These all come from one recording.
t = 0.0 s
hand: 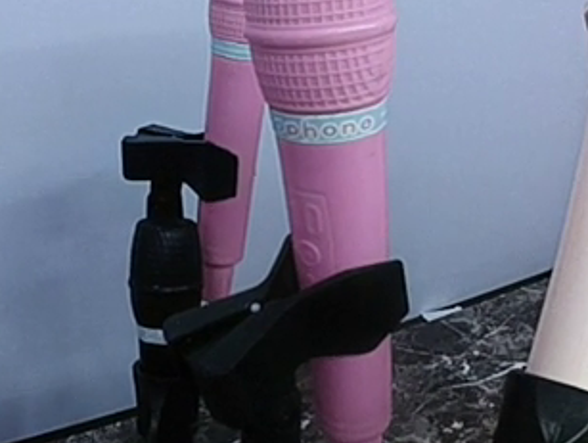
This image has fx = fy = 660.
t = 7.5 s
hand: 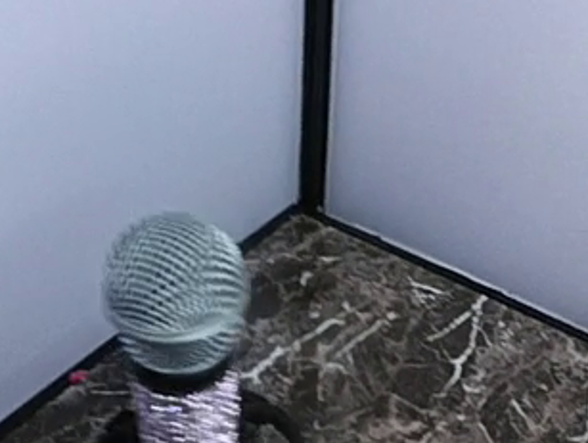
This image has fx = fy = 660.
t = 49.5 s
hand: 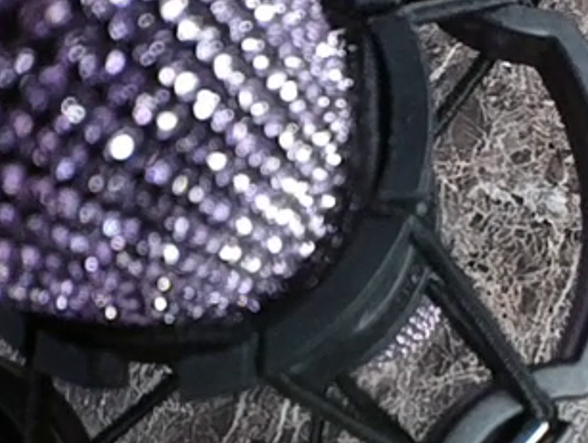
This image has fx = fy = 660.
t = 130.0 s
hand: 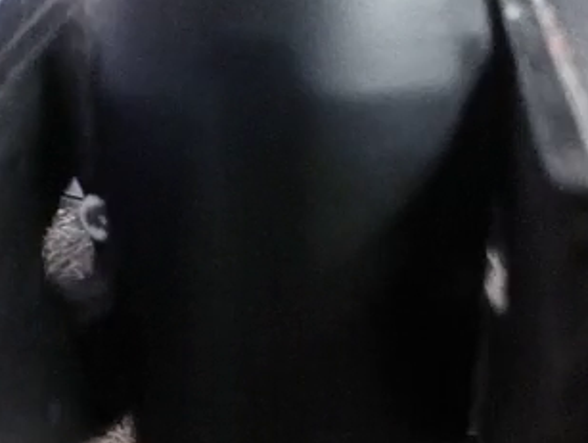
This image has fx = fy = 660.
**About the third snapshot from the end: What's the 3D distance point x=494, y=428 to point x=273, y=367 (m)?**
0.249 metres

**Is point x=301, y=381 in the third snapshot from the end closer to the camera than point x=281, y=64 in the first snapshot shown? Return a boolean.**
False

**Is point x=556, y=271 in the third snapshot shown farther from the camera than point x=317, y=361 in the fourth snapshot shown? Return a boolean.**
True

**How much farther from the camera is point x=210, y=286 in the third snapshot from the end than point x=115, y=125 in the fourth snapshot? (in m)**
0.171 metres

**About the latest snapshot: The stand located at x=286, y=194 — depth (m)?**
0.042 metres

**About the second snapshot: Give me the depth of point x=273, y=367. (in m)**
0.709 metres

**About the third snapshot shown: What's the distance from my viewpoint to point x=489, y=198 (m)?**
0.298 metres

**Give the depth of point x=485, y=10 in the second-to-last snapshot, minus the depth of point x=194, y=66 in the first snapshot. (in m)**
-0.482 metres

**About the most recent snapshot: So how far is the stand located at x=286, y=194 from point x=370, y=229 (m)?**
0.006 metres

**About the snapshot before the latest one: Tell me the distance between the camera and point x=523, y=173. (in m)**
0.298 metres

